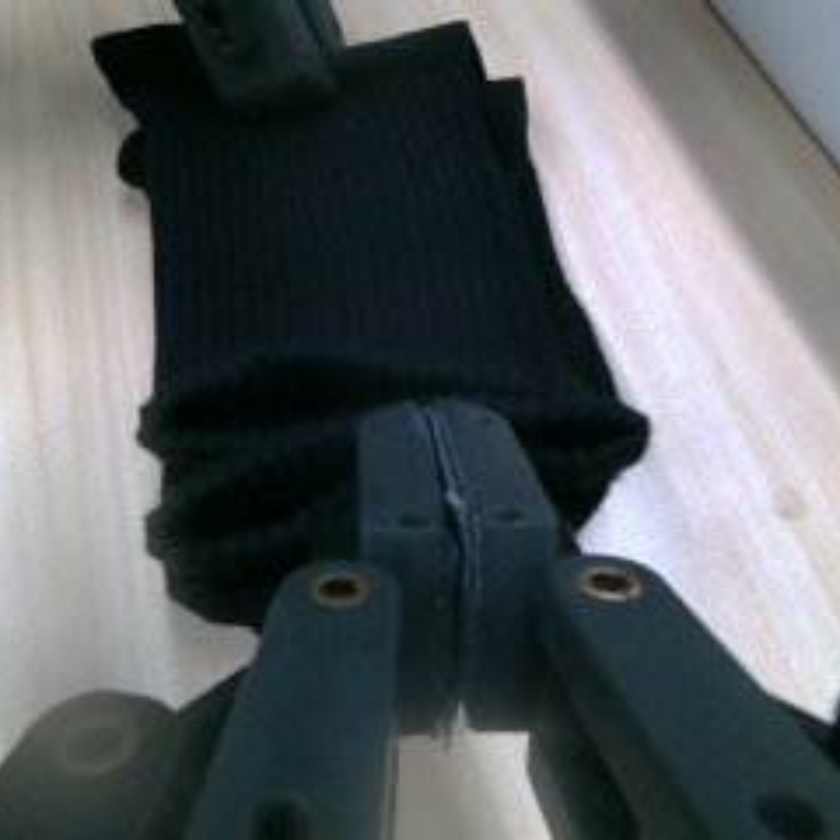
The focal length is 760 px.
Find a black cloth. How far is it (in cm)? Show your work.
Pixel: (362, 288)
Edge pixels: (157, 330), (564, 286)
Apparent size = sqrt((564 - 157)**2 + (330 - 286)**2) = 409 px
Physical size ~ 8.5 cm
Depth = focal length * physical size / apparent size = 760 * 8.5 / 409 = 15.8 cm
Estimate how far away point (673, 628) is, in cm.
5.6
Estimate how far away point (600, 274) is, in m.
0.164
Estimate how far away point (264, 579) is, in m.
0.123
